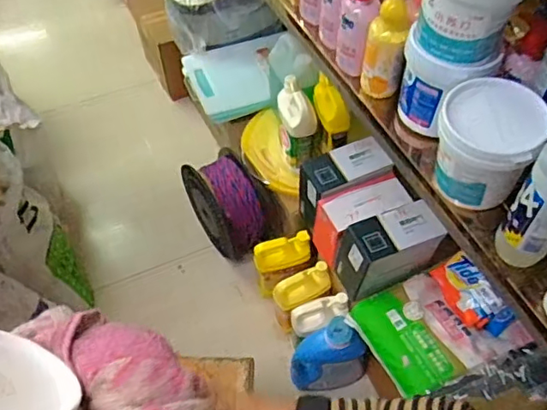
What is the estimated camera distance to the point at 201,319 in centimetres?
147.5

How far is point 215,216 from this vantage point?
4.785 feet

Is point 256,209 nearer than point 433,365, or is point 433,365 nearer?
point 433,365

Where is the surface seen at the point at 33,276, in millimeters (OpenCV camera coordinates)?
(-557, 167, 1305)

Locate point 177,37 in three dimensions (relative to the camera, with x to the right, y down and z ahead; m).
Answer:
(-0.288, -0.501, 1.684)

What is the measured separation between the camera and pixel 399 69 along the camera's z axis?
0.804 metres

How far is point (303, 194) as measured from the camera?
50.49 inches

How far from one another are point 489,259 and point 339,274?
1.940ft

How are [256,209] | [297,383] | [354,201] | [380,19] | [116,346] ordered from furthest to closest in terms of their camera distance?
[256,209] → [297,383] → [354,201] → [380,19] → [116,346]

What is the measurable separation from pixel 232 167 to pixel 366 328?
0.557 m

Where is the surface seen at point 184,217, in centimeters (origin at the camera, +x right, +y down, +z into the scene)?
(-26.3, 3.7, 165.2)

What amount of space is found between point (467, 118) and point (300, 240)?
2.533 ft

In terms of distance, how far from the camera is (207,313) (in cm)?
148.2

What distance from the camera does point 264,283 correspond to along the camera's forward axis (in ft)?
4.648

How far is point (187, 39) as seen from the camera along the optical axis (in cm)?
165.7

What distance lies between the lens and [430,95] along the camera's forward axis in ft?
2.450

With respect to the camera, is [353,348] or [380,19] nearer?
[380,19]

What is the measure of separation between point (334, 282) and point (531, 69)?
0.736m

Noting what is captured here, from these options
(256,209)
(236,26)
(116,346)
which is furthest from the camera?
(236,26)

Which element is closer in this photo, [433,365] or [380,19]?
[380,19]

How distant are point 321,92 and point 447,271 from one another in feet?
1.624

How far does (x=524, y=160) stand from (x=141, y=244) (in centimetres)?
130.0

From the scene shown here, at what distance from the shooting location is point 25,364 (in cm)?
32.2
